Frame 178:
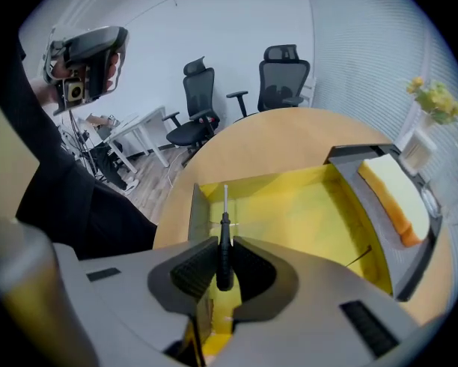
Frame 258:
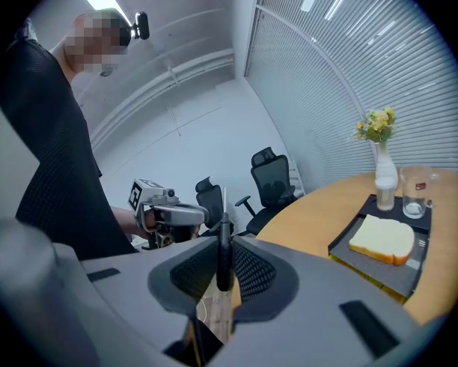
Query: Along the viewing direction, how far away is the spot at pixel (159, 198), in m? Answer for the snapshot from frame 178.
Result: around 1.18 m
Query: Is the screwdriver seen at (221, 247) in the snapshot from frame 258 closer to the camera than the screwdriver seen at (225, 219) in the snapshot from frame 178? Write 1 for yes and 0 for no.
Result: 1
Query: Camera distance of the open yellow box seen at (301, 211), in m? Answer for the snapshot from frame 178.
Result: around 0.16 m
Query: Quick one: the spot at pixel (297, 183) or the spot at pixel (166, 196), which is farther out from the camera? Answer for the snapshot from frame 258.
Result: the spot at pixel (297, 183)
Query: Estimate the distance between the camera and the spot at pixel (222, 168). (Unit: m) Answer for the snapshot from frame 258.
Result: around 1.74 m
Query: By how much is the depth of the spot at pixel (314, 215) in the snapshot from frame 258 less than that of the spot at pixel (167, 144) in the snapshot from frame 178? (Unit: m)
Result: 1.38 m
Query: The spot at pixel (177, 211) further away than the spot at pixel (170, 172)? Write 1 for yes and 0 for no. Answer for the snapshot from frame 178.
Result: 0
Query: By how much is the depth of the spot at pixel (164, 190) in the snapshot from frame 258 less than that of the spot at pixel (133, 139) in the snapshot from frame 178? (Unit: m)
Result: 1.38 m
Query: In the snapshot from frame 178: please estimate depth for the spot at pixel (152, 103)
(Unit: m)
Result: around 1.22 m
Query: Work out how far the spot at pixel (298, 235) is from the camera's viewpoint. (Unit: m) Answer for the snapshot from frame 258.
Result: around 0.37 m
